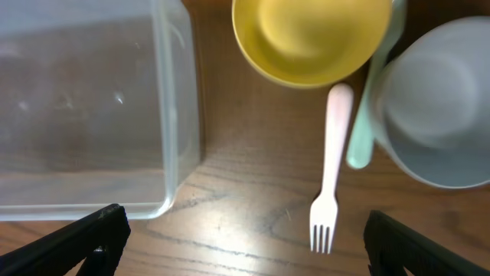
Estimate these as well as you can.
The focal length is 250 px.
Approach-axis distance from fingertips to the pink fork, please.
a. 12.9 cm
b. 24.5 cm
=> a.
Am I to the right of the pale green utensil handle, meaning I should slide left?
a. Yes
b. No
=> b.
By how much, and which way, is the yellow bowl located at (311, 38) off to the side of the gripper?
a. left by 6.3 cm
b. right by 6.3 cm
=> b.
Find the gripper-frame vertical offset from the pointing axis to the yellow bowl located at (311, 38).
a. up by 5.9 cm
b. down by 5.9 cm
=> a.
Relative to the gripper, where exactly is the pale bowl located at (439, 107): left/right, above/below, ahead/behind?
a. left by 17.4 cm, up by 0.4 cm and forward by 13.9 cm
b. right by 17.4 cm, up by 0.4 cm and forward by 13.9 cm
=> b.
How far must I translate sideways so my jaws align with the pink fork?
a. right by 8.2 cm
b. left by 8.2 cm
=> a.
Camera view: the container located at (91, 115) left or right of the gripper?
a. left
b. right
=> a.
